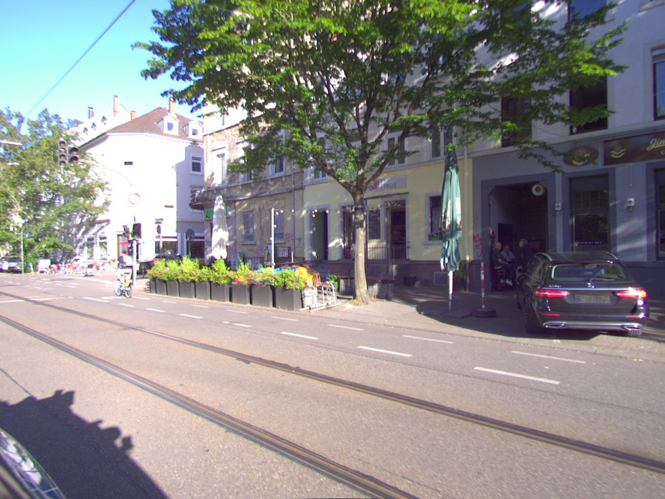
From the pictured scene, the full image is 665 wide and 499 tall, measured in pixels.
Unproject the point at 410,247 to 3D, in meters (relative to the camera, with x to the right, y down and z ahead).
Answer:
(3.56, -0.08, 18.90)

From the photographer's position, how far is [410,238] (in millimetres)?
18909

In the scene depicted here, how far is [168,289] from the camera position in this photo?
1614 centimetres

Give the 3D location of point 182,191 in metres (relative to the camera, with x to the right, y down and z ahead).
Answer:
(-14.21, -5.37, 39.91)

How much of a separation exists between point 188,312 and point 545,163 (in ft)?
37.6

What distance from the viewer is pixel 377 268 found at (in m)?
16.1

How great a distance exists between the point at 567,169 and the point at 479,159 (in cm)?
409

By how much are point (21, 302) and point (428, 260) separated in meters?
14.1

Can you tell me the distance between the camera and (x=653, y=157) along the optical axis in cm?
1102

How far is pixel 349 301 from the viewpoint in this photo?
12.0 meters

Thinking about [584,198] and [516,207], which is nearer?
[584,198]

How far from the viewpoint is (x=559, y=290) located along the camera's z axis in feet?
21.9

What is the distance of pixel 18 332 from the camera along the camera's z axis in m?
8.20

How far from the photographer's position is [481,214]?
14392 millimetres

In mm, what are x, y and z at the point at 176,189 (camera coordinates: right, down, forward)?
(-14638, -5474, 39546)

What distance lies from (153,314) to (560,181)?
12.2 meters

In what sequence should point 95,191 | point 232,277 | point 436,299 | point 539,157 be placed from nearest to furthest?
point 539,157 < point 436,299 < point 232,277 < point 95,191

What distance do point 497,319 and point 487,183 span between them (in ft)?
22.3

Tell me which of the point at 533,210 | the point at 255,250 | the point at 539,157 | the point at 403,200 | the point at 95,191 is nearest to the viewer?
the point at 539,157

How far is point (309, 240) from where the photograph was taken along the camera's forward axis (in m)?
20.3

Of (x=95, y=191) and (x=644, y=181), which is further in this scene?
(x=95, y=191)

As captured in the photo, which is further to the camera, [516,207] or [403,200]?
[403,200]

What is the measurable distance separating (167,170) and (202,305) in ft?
98.6
